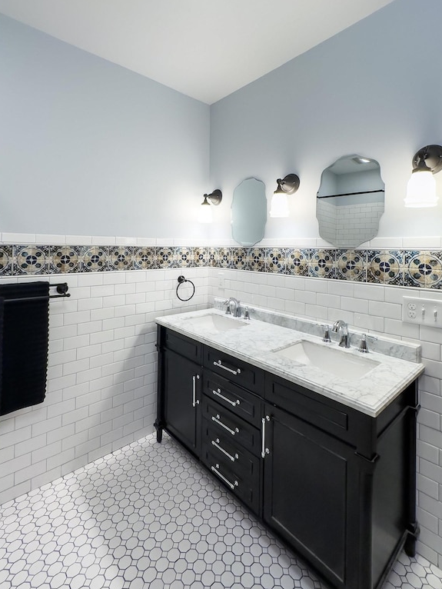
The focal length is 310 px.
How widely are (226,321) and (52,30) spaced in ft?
6.60

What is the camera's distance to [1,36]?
1.58 meters

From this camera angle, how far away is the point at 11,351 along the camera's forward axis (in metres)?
1.65

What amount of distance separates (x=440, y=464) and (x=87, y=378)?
1956 millimetres

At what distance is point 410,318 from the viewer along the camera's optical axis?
4.79 feet

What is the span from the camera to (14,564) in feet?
4.77

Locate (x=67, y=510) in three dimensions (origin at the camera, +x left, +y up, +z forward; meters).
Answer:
(0.84, -1.17, 1.74)

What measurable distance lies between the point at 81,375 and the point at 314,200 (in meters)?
1.81

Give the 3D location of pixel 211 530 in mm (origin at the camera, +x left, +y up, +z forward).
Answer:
(46, -1193, 1617)

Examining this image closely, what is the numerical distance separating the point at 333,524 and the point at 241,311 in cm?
135

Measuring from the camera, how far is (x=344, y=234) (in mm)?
1701

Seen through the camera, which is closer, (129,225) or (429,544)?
(429,544)

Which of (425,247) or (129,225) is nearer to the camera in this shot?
(425,247)

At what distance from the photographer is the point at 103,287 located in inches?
80.8

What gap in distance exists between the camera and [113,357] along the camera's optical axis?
2.15 meters

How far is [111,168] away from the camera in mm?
2034

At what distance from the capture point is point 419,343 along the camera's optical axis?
4.76 feet

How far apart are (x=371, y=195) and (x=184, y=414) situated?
1.69 m

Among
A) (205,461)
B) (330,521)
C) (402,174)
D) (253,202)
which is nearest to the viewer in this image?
(330,521)

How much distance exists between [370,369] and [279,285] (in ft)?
2.58

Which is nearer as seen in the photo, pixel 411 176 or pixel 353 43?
pixel 411 176

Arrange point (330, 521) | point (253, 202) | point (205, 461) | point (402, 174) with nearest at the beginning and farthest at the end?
point (330, 521) → point (402, 174) → point (205, 461) → point (253, 202)

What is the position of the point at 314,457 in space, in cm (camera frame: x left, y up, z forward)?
(-37, -65, 127)
